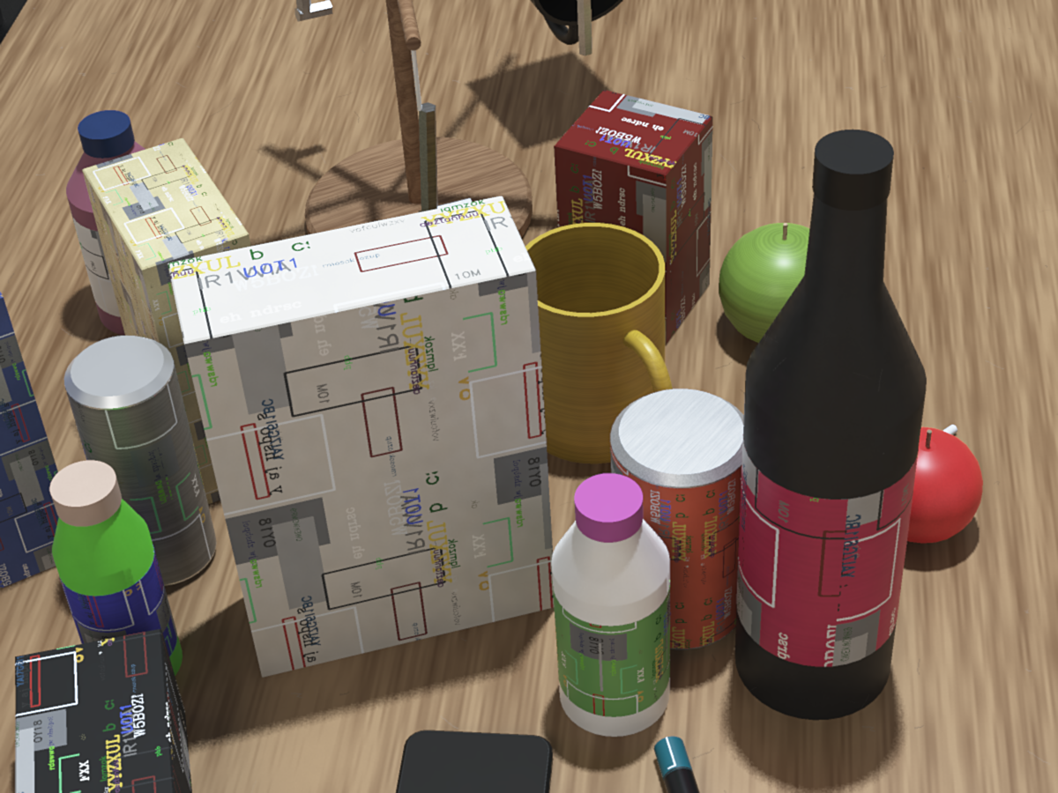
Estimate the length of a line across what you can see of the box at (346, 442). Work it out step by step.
Real size ≈ 15.2 cm
Endpoints: (214, 470), (543, 402)
Size in the image = √((543 − 214)² + (470 − 402)²) = 336 px
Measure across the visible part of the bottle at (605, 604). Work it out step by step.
Real size ≈ 5.2 cm
Endpoints: (554, 604), (669, 604)
Size in the image = 669 − 554 = 115 px
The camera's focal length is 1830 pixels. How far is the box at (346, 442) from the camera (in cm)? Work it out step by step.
Distance from the camera = focal length × real size / size in the image = 1830 × 15.2 / 336 = 82.8 cm
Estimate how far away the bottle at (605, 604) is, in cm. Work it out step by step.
Distance from the camera = focal length × real size / size in the image = 1830 × 5.2 / 115 = 82.7 cm
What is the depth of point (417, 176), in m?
1.160
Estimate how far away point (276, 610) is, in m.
0.879
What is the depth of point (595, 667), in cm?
83.8
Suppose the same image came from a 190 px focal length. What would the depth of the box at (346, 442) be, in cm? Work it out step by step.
Distance from the camera = focal length × real size / size in the image = 190 × 15.2 / 336 = 8.6 cm
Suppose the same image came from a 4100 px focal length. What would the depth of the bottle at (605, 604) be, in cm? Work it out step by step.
Distance from the camera = focal length × real size / size in the image = 4100 × 5.2 / 115 = 185.4 cm
